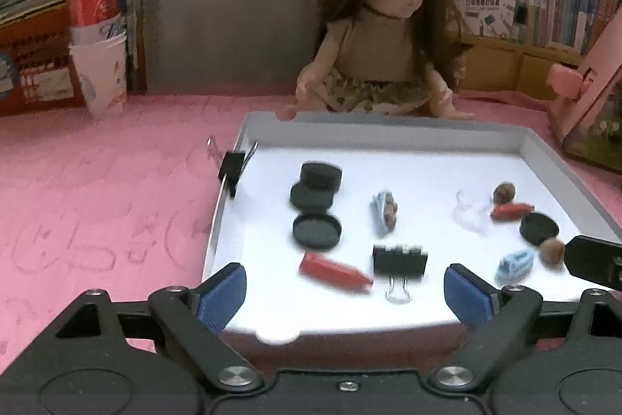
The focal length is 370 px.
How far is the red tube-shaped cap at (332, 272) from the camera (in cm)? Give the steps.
True size ≈ 4.4 cm
Endpoints: (302, 261), (369, 286)
Size in pixels = √((369 − 302)² + (286 − 261)²) = 72 px
Depth = focal length × true size / size in pixels = 370 × 4.4 / 72 = 22.6 cm
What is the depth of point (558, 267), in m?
0.251
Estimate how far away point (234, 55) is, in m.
0.450
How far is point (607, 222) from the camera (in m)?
0.256
